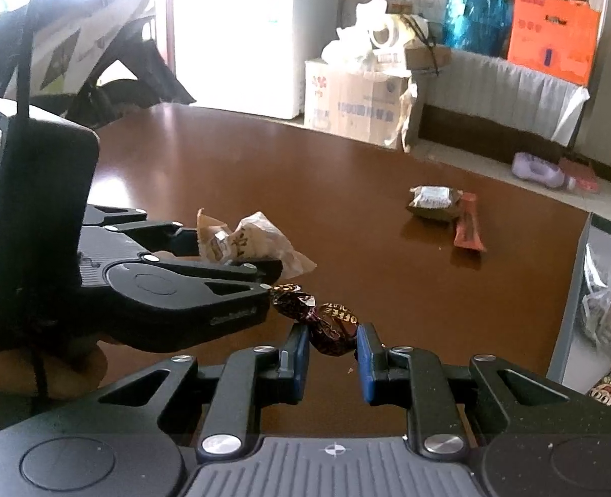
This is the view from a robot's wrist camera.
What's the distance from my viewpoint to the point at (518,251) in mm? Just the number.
351
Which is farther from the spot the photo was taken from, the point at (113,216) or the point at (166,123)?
point at (166,123)
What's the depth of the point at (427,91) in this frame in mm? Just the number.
1713
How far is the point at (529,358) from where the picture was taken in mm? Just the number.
241
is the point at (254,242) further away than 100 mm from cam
yes
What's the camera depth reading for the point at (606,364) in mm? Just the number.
219
